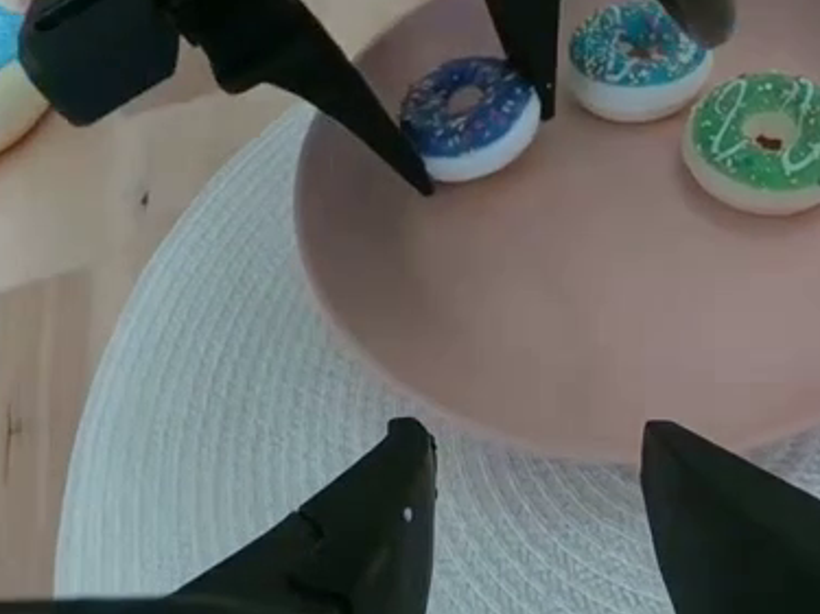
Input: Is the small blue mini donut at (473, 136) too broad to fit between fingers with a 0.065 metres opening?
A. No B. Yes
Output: A
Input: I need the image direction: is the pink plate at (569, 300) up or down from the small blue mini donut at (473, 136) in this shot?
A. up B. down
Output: B
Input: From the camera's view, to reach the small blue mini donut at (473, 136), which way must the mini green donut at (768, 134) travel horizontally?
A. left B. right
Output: A
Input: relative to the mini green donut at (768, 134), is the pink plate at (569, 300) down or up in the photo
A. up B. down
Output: B
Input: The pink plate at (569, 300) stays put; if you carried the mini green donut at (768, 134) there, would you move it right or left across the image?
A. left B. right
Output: A
